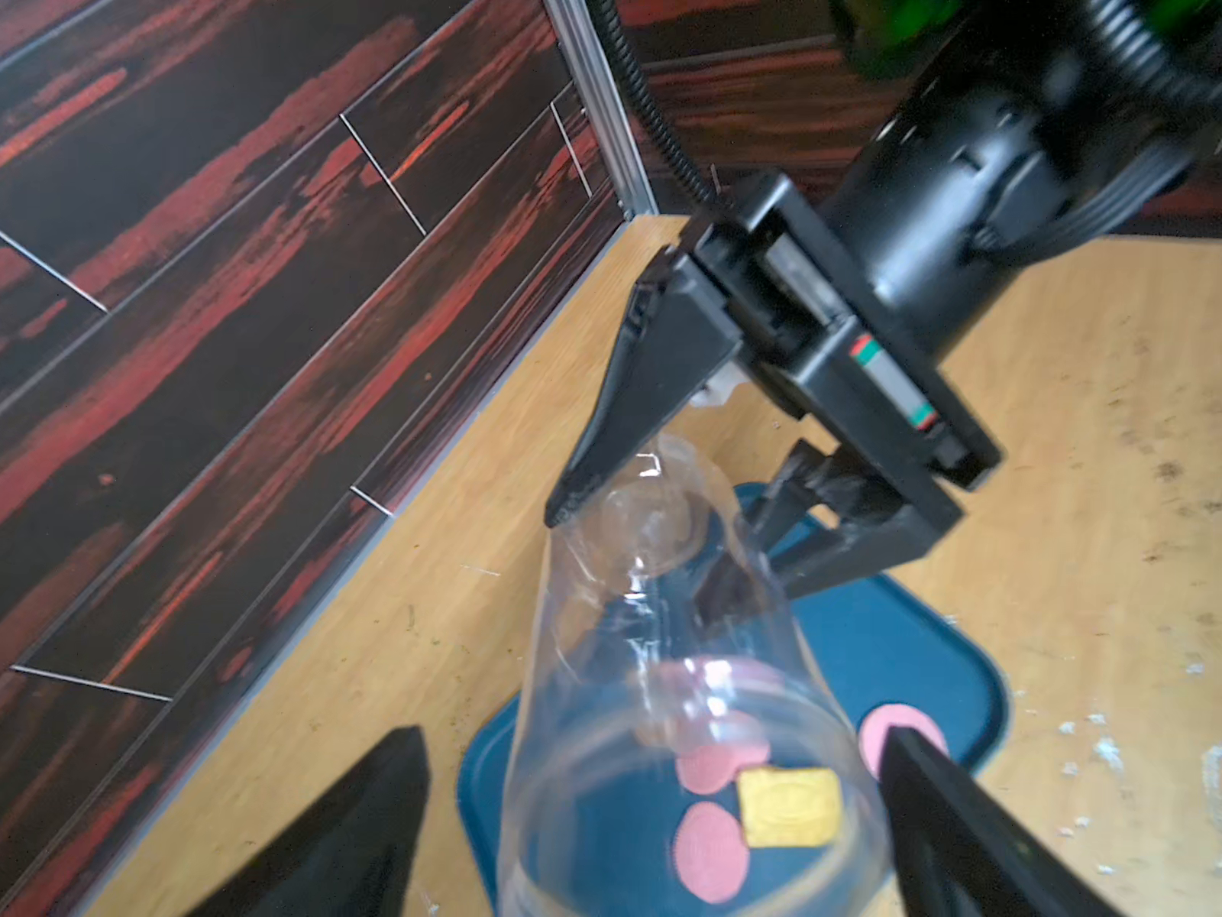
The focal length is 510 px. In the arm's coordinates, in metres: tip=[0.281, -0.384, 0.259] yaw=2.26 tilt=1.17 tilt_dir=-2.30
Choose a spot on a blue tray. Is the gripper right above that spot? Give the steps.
Blue tray: pixel (893, 654)
Spot straight below the gripper: (801, 851)
Offset right in the picture ≈ 0.072 m
Offset up in the picture ≈ 0.088 m
Picture right, in the arm's axes = (cos(yaw), sin(yaw)) = (cos(2.26), sin(2.26)) = (-0.636, 0.772)
Picture up, in the arm's axes = (-sin(yaw), cos(yaw)) = (-0.772, -0.636)
Move = offset right × picture right + offset up × picture up = 0.072 × (-0.636, 0.772) + 0.088 × (-0.772, -0.636) = (-0.114, 0.000) m
Target = tip + move = (0.281, -0.384) + (-0.114, 0.000) = (0.167, -0.384) m
Distance to move = √((-0.114)² + 0.000²) = 0.114 m
Lined up (within 0.02 m)? 0.114 ≥ 0.02, so no
